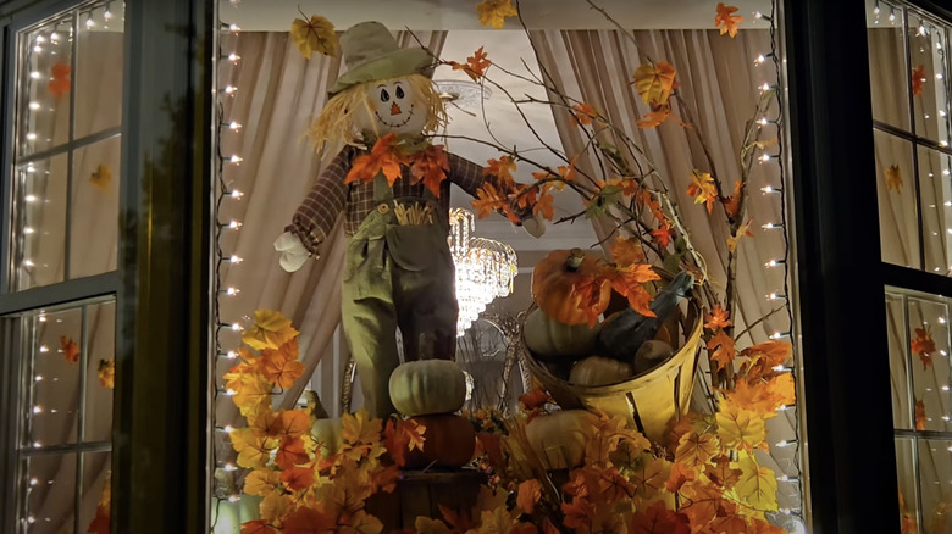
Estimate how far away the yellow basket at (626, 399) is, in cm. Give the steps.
Endpoints: (523, 351), (700, 351)
Real size ≈ 34.1 cm
Apparent size = 700 - 523 = 177 px
Focal length ≈ 1000 px
Distance = focal length * real size / apparent size = 1000 * 34.1 / 177 = 192.7 cm
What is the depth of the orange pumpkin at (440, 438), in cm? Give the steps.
Endpoints: (406, 455), (473, 455)
Real size ≈ 12.8 cm
Apparent size = 473 - 406 = 67 px
Distance = focal length * real size / apparent size = 1000 * 12.8 / 67 = 191.0 cm
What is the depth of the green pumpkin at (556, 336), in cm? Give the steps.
Endpoints: (522, 328), (593, 349)
Real size ≈ 14.5 cm
Apparent size = sqrt((593 - 522)^2 + (349 - 328)^2) = 74 px
Distance = focal length * real size / apparent size = 1000 * 14.5 / 74 = 195.9 cm
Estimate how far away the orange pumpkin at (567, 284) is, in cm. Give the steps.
Endpoints: (532, 287), (610, 287)
Real size ≈ 15.5 cm
Apparent size = 610 - 532 = 78 px
Distance = focal length * real size / apparent size = 1000 * 15.5 / 78 = 198.7 cm
